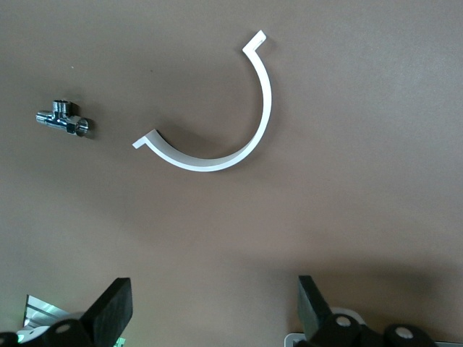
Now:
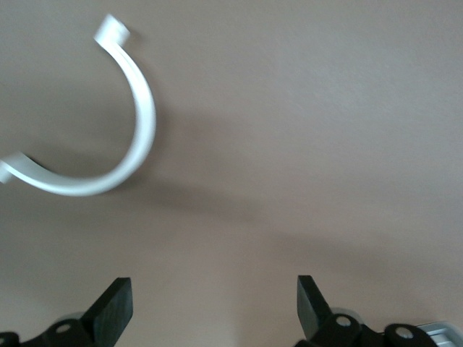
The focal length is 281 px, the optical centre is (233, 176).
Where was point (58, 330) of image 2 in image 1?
on the gripper
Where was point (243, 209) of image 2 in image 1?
[327, 208]
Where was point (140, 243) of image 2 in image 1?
[231, 218]
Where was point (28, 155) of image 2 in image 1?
[157, 130]
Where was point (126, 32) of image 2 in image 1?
[265, 40]
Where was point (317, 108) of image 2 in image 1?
[422, 134]
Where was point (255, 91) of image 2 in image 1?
[367, 109]
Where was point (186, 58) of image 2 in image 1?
[312, 70]
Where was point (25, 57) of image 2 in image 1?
[174, 50]
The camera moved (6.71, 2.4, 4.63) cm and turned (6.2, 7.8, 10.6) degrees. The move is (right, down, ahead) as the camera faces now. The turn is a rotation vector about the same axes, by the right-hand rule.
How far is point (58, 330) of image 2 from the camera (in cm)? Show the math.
In image 1: it moves with the camera, so can't triangulate
Depth ≈ 10.1 cm
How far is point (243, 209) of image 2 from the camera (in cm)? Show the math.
In image 1: (327, 208)
Lens distortion: small
Without the rotation = (327, 208) rotated by (-6.2, -7.8, -10.6) degrees = (294, 223)
Parallax in x = 294 - 243 = 51 px
Pixels from centre = 294 - 233 = 61 px
Depth = (focal length × move right - pixels from centre × move ahead) / parallax = (281 × 6.71 - 61 × 4.63) / 51 = (1885.51 - 282.43) / 51 = 1603.08 / 51 = 31.4 cm
